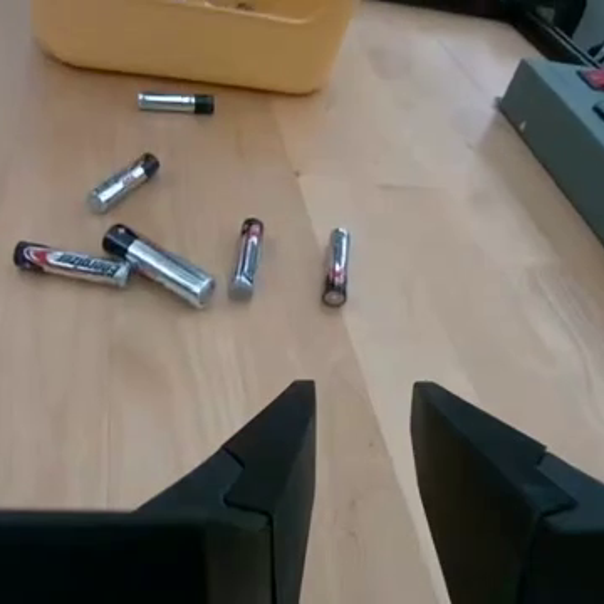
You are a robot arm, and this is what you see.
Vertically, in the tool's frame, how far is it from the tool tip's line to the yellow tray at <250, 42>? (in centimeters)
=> 8.8 cm up.
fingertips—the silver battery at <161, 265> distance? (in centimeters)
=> Approximately 13.4 cm.
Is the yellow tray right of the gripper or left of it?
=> Left.
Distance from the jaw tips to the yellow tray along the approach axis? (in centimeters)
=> Approximately 25.1 cm.
